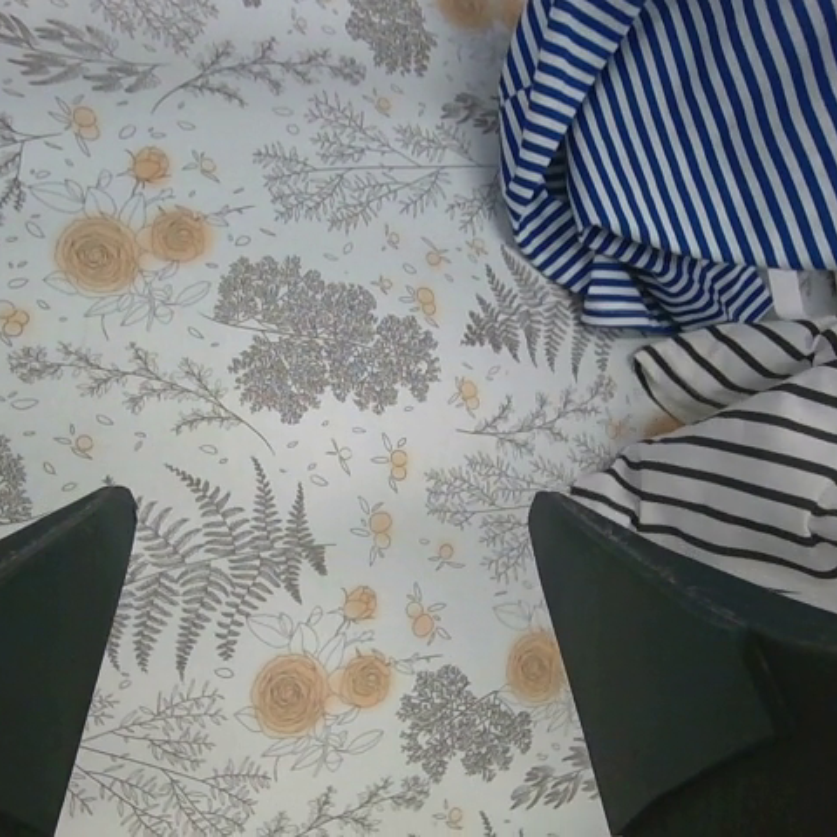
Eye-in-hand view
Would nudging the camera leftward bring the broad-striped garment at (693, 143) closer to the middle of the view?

no

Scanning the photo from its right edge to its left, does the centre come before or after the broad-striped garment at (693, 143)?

after

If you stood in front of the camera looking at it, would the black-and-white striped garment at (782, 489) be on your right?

no

